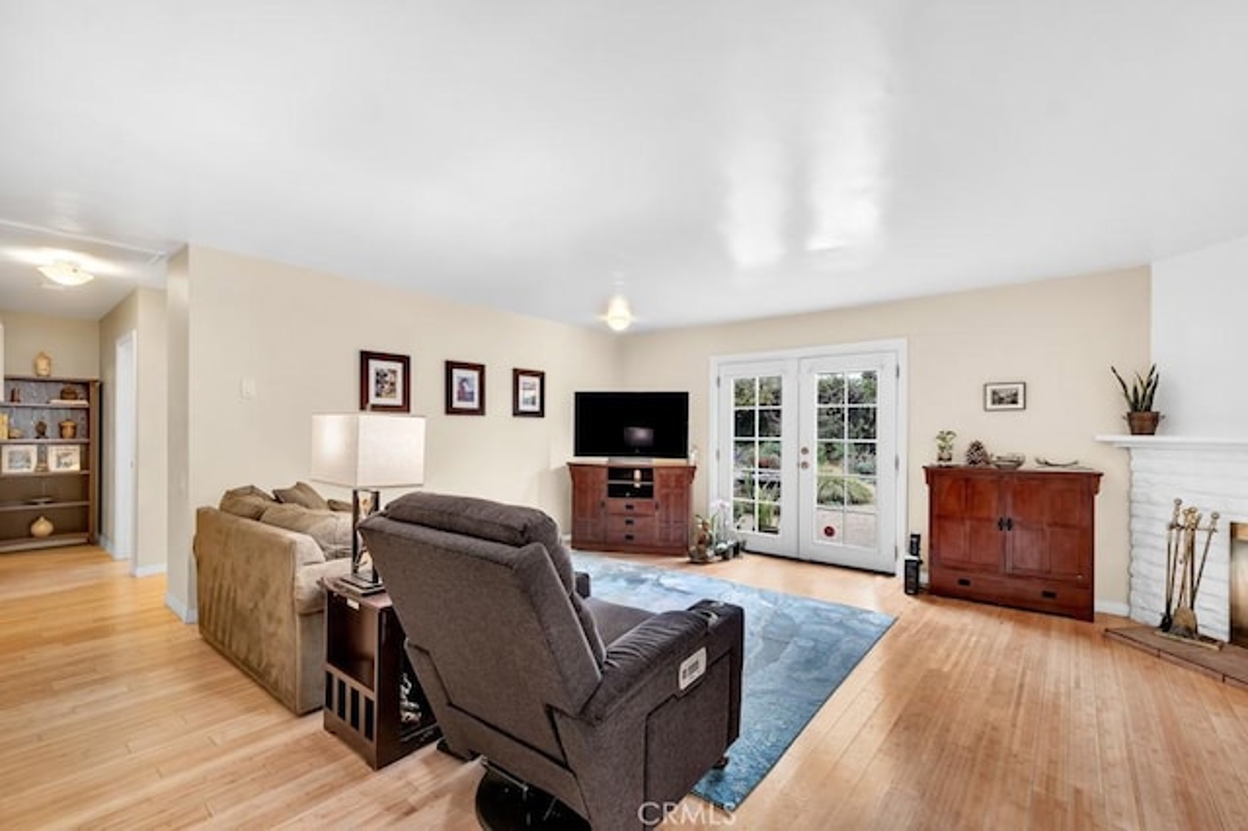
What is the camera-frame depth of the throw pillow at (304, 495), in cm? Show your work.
Edge pixels: (272, 491), (328, 502)
Physical span across the view ≈ 35.6 cm
Span in pixels = √((328 - 272)² + (502 - 491)²) = 57 px
Focal length ≈ 560 px
Distance from the camera = focal length × physical span / span in pixels = 560 × 35.6 / 57 = 349.8 cm
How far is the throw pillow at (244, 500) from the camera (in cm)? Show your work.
Edge pixels: (223, 494), (268, 508)
Physical span across the view ≈ 27.6 cm
Span in pixels = √((268 - 223)² + (508 - 494)²) = 47 px
Distance from the camera = focal length × physical span / span in pixels = 560 × 27.6 / 47 = 328.9 cm
